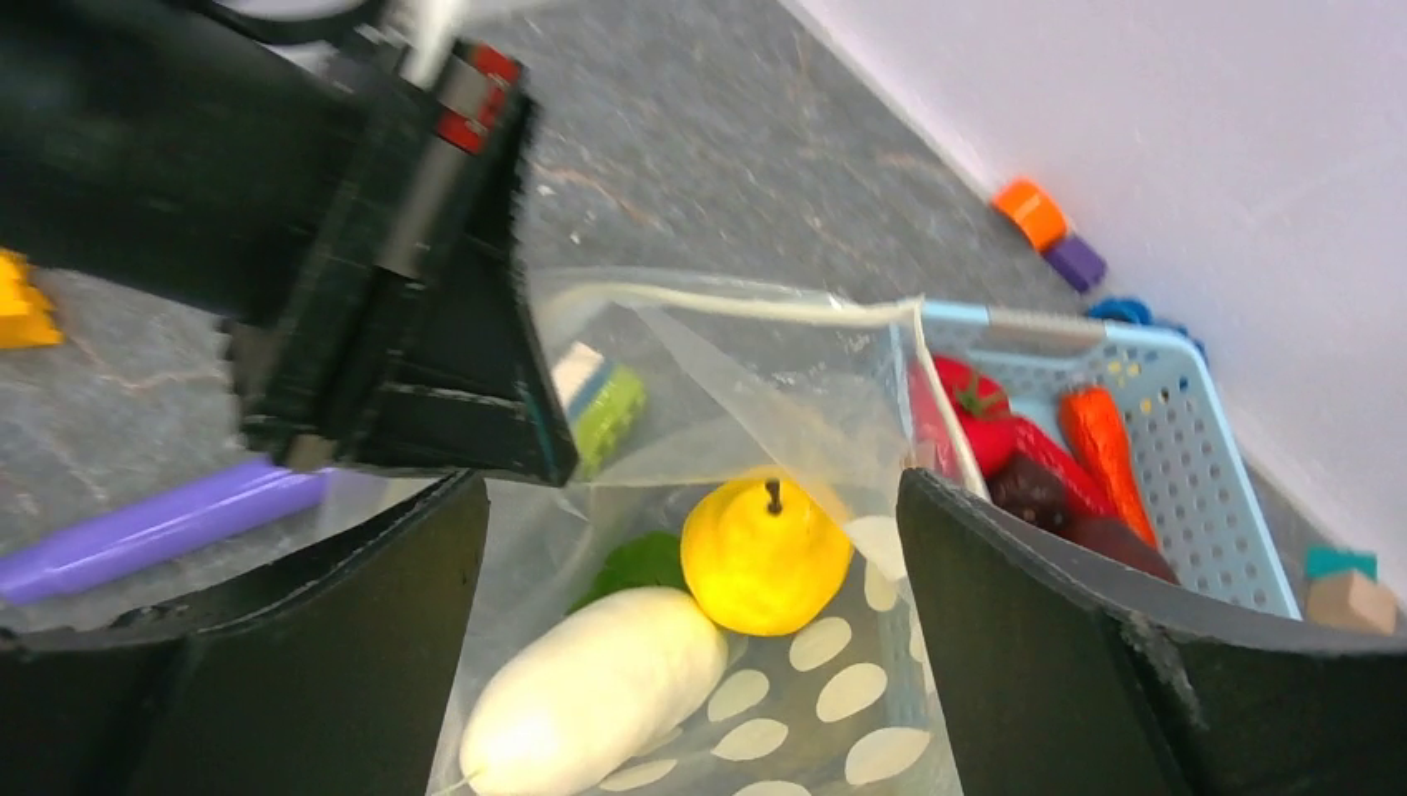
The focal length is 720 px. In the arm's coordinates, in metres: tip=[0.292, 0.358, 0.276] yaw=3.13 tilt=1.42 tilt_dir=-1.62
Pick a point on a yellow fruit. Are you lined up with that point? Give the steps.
Yellow fruit: pixel (764, 548)
Going straight down, the gripper lands at: (617, 639)
Offset right in the image ≈ 0.062 m
Offset up in the image ≈ 0.041 m
Image right, in the arm's axes = (cos(yaw), sin(yaw)) = (cos(3.13), sin(3.13)) = (-1.000, 0.012)
Image up, in the arm's axes = (-sin(yaw), cos(yaw)) = (-0.012, -1.000)
Move = offset right * image right + offset up * image up = 0.062 * (-1.000, 0.012) + 0.041 * (-0.012, -1.000) = (-0.062, -0.040) m
Goal = tip + move = (0.292, 0.358) + (-0.062, -0.040) = (0.230, 0.318) m
Length of the move = sqrt((-0.062)^2 + (-0.040)^2) = 0.074 m
Lined up (within 0.02 m)? 0.074 >= 0.02, so no
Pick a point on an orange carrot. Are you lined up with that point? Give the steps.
Orange carrot: pixel (1092, 423)
Going straight down, the gripper lands at: (617, 639)
Offset right in the image ≈ 0.306 m
Offset up in the image ≈ 0.159 m
Image right, in the arm's axes = (cos(yaw), sin(yaw)) = (cos(3.13), sin(3.13)) = (-1.000, 0.012)
Image up, in the arm's axes = (-sin(yaw), cos(yaw)) = (-0.012, -1.000)
Move = offset right * image right + offset up * image up = 0.306 * (-1.000, 0.012) + 0.159 * (-0.012, -1.000) = (-0.308, -0.155) m
Goal = tip + move = (0.292, 0.358) + (-0.308, -0.155) = (-0.016, 0.203) m
Length of the move = sqrt((-0.308)^2 + (-0.155)^2) = 0.345 m
Lined up (within 0.02 m)? 0.345 >= 0.02, so no
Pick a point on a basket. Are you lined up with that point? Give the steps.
Basket: pixel (1042, 352)
Going straight down, the gripper lands at: (617, 639)
Offset right in the image ≈ 0.263 m
Offset up in the image ≈ 0.192 m
Image right, in the arm's axes = (cos(yaw), sin(yaw)) = (cos(3.13), sin(3.13)) = (-1.000, 0.012)
Image up, in the arm's axes = (-sin(yaw), cos(yaw)) = (-0.012, -1.000)
Move = offset right * image right + offset up * image up = 0.263 * (-1.000, 0.012) + 0.192 * (-0.012, -1.000) = (-0.265, -0.189) m
Goal = tip + move = (0.292, 0.358) + (-0.265, -0.189) = (0.027, 0.169) m
Length of the move = sqrt((-0.265)^2 + (-0.189)^2) = 0.325 m
Lined up (within 0.02 m)? 0.325 >= 0.02, so no
